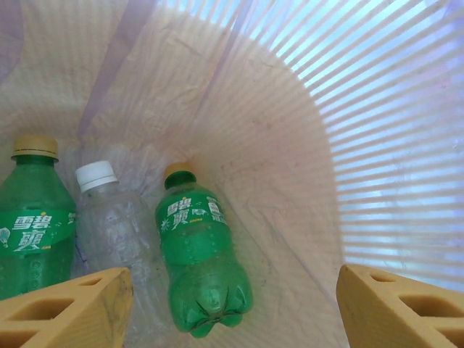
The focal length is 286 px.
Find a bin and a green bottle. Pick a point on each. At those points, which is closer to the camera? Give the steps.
Bin: pixel (290, 144), depth ≈ 18.4 cm
Green bottle: pixel (195, 246), depth ≈ 21.4 cm
Depths: 18.4 < 21.4
Closer to the camera: bin
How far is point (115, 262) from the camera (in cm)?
23.0
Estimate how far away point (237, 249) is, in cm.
24.7
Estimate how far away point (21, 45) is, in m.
0.141
